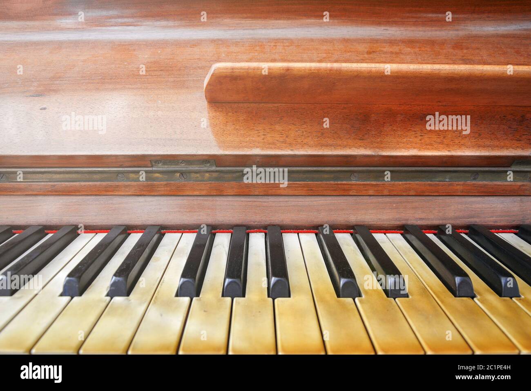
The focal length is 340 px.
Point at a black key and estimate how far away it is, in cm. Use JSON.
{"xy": [480, 263], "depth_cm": 24.1}
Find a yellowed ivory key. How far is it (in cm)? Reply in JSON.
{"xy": [457, 307], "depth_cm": 21.2}
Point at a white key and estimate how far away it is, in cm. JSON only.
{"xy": [83, 309], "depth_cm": 20.7}
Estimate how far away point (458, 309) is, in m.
0.210
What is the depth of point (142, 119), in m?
0.264
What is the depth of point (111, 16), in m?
0.276
